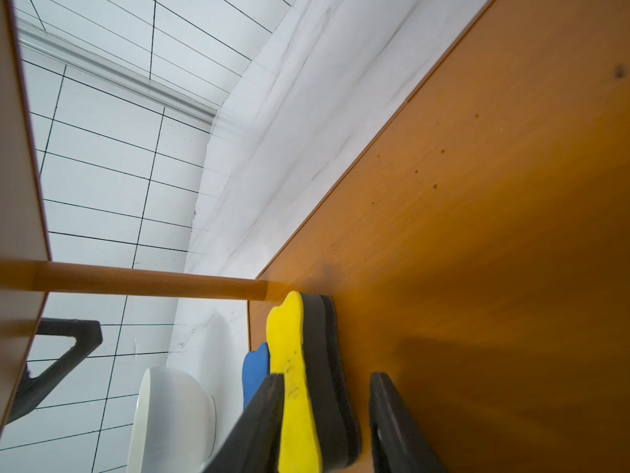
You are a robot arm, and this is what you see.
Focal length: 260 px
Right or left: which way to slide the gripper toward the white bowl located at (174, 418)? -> left
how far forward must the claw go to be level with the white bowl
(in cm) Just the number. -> 8.0
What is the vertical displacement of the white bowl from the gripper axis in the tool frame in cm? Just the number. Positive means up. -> -15.2
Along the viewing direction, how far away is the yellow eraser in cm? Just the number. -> 10.4
